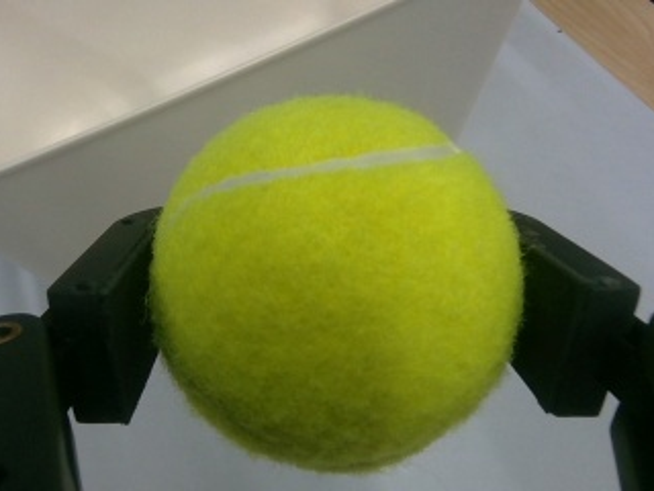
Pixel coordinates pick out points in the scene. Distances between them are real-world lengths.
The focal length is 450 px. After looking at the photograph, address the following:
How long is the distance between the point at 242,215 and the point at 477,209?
0.04 meters

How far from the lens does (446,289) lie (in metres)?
0.07

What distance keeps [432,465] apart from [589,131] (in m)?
0.23

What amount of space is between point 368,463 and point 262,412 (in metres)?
0.02

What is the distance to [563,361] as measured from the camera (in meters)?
0.08

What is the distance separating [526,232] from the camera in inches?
3.84

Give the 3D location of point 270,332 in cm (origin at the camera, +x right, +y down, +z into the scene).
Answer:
(-0.8, 1.3, 6.5)

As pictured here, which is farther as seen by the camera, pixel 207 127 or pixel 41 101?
pixel 41 101

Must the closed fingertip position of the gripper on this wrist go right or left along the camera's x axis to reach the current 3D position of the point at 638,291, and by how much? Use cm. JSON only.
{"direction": "right", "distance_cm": 5.1}

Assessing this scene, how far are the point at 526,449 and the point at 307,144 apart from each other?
0.21 metres

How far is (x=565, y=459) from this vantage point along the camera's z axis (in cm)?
21.8

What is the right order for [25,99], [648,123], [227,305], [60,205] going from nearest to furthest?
1. [227,305]
2. [60,205]
3. [25,99]
4. [648,123]

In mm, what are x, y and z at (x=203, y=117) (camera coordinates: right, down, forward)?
(-38, -39, 134)

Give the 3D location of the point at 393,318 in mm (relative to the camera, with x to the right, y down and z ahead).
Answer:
(9, 10, 65)

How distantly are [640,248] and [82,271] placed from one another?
0.29 meters

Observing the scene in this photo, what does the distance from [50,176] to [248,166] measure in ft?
0.28

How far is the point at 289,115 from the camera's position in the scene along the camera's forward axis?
0.08 m

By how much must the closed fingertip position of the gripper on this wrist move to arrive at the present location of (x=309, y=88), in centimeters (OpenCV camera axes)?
(-0.5, -5.9, 3.7)

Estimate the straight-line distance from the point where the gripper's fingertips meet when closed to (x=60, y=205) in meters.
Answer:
0.09

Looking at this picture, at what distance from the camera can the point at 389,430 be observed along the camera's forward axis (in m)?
0.07

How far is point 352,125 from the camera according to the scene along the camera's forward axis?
0.242 ft

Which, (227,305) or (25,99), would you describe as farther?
(25,99)

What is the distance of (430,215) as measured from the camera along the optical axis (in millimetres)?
69

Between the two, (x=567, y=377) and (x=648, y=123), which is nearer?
(x=567, y=377)

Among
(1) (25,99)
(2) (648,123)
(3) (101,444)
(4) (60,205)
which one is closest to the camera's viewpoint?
(4) (60,205)

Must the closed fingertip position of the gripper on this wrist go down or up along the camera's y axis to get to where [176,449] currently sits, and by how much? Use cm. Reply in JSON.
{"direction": "down", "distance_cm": 9.6}

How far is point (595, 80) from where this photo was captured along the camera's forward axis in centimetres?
32.1
